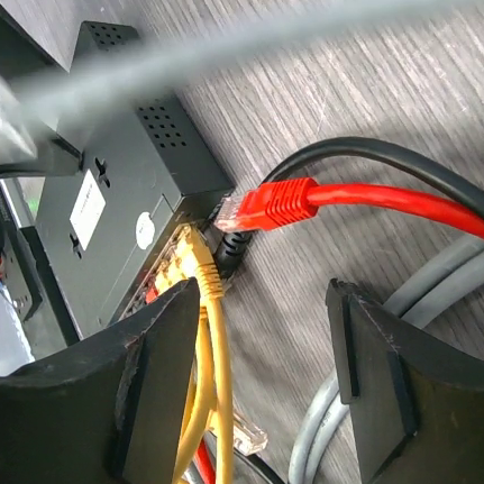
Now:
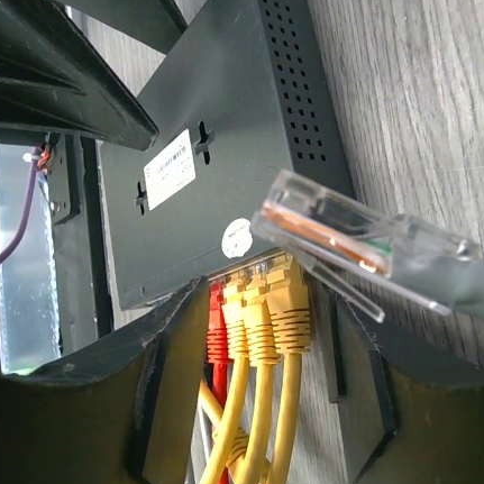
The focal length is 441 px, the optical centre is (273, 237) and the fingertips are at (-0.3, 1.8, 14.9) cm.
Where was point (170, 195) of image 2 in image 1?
[94, 229]
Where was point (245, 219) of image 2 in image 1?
[145, 212]
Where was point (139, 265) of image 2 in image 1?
[91, 300]
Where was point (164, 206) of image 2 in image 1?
[92, 239]
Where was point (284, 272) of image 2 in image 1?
[186, 241]
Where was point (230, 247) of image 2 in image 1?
[143, 240]
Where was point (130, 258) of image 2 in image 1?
[83, 298]
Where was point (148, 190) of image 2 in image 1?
[78, 235]
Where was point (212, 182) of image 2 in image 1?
[117, 199]
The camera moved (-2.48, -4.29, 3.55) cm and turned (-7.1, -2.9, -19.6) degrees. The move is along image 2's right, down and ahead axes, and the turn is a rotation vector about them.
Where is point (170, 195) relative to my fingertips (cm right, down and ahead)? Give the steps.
Same point in image 1: (94, 229)
Lens distortion: small
Corrected for the turn = (94, 229) rotated by (7.1, 2.9, 19.6) degrees = (138, 119)
Shift in y = 119 - 195 = -76 px
Pixels from centre = 119 - 237 = -118 px
Depth = (focal length · move down - pixels from centre · move ahead) / shift = (441 · (-4.29) - (-118) · 3.55) / (-76) = (-1891.89 - (-418.9)) / (-76) = -1472.99 / (-76) = 19.4 cm
Right of the camera = (x - centre x) · depth / focal length = (170 - 273) · 19.4 / 441 = -4.5 cm
Down from the camera = (y - centre y) · depth / focal length = (195 - 237) · 19.4 / 441 = -1.8 cm
Offset = (right, down, depth) - fingertips = (-4.5, -1.8, 19.4) - (-0.3, 1.8, 14.9) = (-4.2, -3.6, 4.5) cm
Between the fingers? no
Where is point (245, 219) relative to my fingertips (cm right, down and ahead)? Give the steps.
Same point in image 1: (145, 212)
Lens distortion: small
Corrected for the turn = (145, 212) rotated by (7.1, 2.9, 19.6) degrees = (191, 120)
Shift in y = 120 - 219 = -99 px
Pixels from centre = 120 - 237 = -117 px
Depth = (focal length · move down - pixels from centre · move ahead) / shift = (441 · (-4.29) - (-117) · 3.55) / (-99) = (-1891.89 - (-415.35)) / (-99) = -1476.54 / (-99) = 14.9 cm
Right of the camera = (x - centre x) · depth / focal length = (245 - 273) · 14.9 / 441 = -0.9 cm
Down from the camera = (y - centre y) · depth / focal length = (219 - 237) · 14.9 / 441 = -0.6 cm
Offset = (right, down, depth) - fingertips = (-0.9, -0.6, 14.9) - (-0.3, 1.8, 14.9) = (-0.6, -2.4, 0.0) cm
Between the fingers? no
